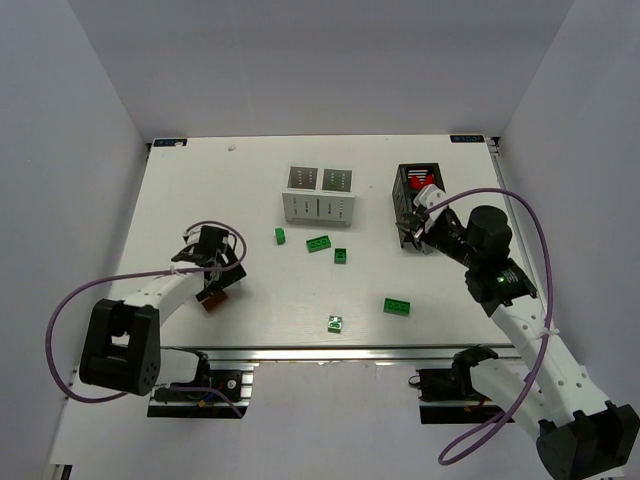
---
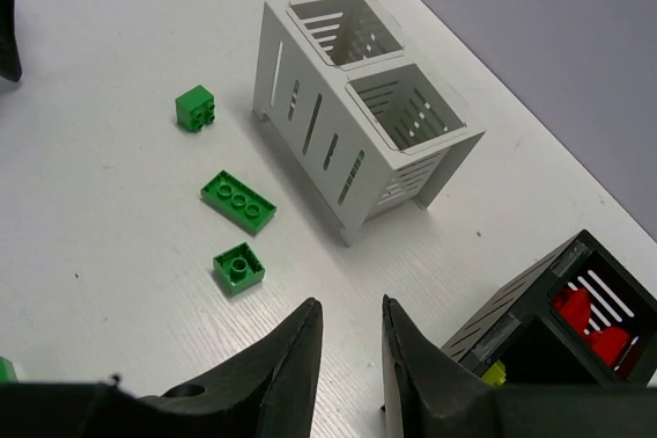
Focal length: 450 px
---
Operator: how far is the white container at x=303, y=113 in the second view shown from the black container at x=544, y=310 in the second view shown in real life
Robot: 26.1 centimeters
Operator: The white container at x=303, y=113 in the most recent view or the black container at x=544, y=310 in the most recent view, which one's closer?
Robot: The black container
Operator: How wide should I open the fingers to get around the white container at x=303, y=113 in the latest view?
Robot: 15.3 centimeters
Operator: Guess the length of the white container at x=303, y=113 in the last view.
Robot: 22.9 centimeters
